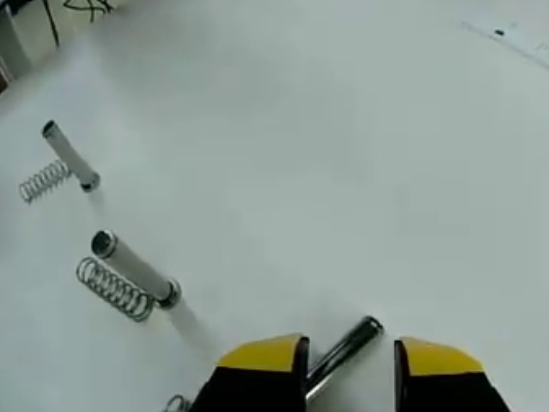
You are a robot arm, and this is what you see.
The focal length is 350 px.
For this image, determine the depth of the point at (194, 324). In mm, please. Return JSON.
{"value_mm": 161}

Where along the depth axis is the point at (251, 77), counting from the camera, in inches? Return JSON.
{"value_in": 10.4}

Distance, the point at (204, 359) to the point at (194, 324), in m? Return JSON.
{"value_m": 0.018}

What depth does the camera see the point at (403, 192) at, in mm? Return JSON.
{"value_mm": 180}

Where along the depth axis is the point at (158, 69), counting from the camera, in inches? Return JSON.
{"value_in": 11.9}

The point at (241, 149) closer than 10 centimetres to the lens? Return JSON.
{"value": false}

